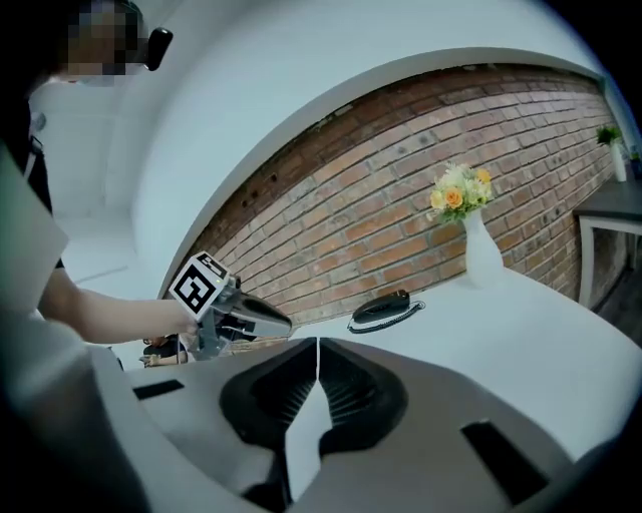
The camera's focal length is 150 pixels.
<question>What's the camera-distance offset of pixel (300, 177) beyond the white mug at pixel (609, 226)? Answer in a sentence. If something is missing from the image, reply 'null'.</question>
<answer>null</answer>
<question>Looking at this photo, what's the depth of the telephone at pixel (386, 307)? Answer in a sentence. If something is missing from the image, reply 'null'.</question>
<answer>The depth at the telephone at pixel (386, 307) is 40.4 cm.</answer>
